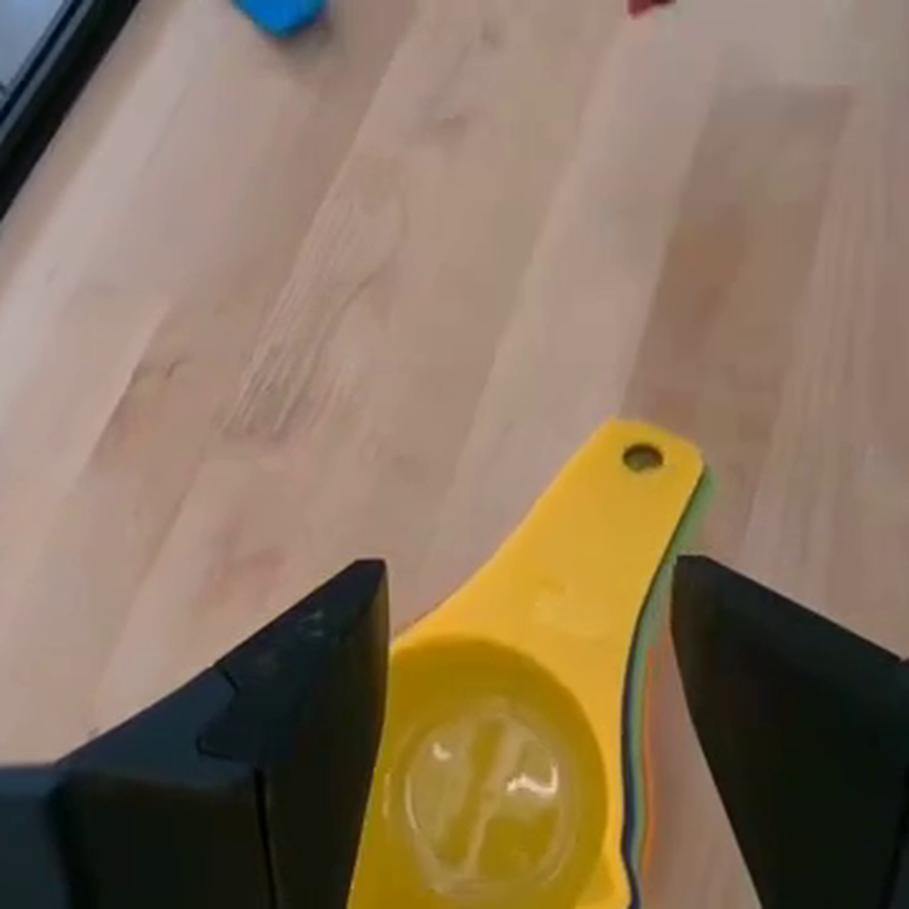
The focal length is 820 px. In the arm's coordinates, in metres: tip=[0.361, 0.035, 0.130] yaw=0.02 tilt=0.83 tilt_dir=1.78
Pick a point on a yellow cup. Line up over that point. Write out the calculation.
Yellow cup: at (493, 773)
Going straight down, the gripper lands at: (582, 706)
Offset right in the image ~ -0.022 m
Offset up in the image ~ -0.013 m
Image right, in the arm's axes = (cos(yaw), sin(yaw)) = (cos(0.02), sin(0.02)) = (1.000, 0.020)
Image up, in the arm's axes = (-sin(yaw), cos(yaw)) = (-0.020, 1.000)
Move = offset right * image right + offset up * image up = -0.022 * (1.000, 0.020) + (-0.013) * (-0.020, 1.000) = (-0.022, -0.013) m
Target = tip + move = (0.361, 0.035) + (-0.022, -0.013) = (0.339, 0.022) m
Distance to move = sqrt((-0.022)**2 + (-0.013)**2) = 0.026 m
Already lined up (within 0.02 m)? 0.026 >= 0.02, so no
